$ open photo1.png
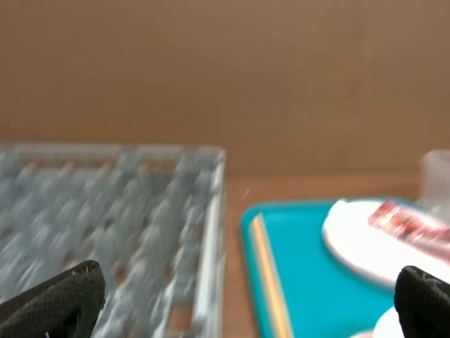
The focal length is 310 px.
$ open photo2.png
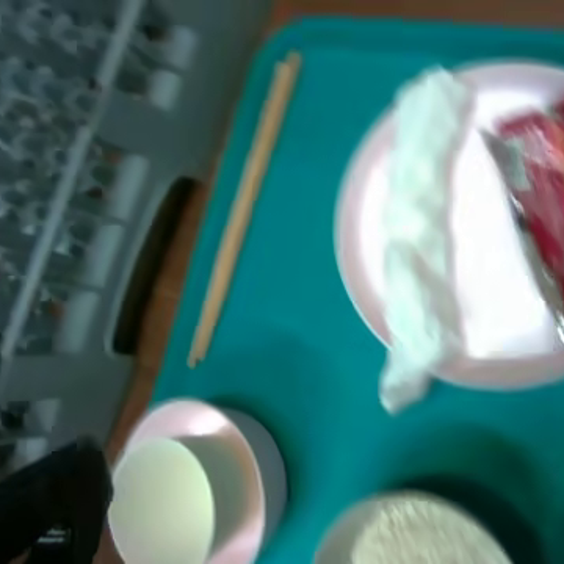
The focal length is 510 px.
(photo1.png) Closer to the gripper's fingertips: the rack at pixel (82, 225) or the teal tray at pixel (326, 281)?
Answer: The teal tray.
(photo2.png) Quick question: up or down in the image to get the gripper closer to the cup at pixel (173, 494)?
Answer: Down.
